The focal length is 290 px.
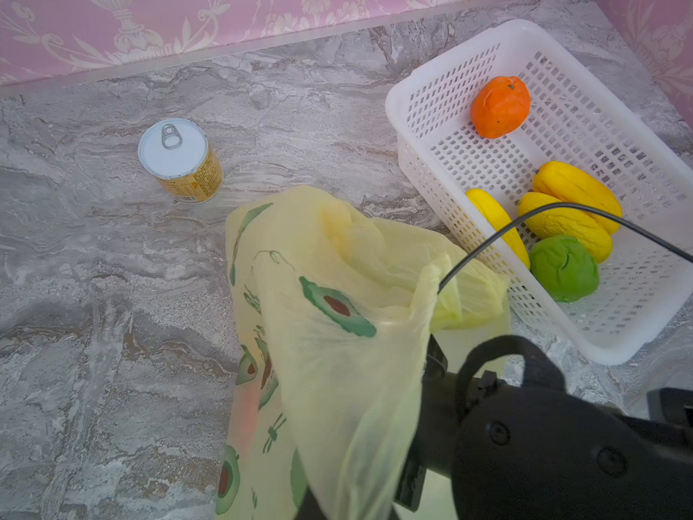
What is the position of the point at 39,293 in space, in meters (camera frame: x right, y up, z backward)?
(-0.350, -0.036, -0.334)

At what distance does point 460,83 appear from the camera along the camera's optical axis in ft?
1.282

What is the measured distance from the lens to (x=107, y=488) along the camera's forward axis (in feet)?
0.957

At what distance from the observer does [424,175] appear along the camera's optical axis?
0.354 meters

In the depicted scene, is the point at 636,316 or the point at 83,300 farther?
the point at 83,300

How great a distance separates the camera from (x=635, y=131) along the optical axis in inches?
13.82

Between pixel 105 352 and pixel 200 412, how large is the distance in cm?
12.4

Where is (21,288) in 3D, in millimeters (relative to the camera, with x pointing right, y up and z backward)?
(-371, -31, -333)

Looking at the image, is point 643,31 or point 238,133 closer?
point 238,133

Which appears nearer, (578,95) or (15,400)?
(15,400)

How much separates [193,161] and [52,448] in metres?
0.308

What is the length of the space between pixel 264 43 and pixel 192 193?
27.9 centimetres

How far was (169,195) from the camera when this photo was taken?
1.248ft

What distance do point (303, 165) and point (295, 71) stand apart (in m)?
0.160

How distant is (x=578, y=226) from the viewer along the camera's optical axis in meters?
0.364

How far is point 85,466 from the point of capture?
29.5cm

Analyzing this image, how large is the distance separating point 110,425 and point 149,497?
7.9 cm

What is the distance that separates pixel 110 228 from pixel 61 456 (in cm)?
23.1

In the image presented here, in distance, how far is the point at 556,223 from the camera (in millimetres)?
368

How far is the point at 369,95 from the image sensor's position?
1.504 feet

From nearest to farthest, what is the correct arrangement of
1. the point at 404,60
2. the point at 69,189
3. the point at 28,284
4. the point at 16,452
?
1. the point at 16,452
2. the point at 28,284
3. the point at 69,189
4. the point at 404,60

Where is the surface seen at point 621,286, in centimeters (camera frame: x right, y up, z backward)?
(32.3, -2.9, -34.1)

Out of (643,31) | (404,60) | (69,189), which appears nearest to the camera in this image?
(69,189)
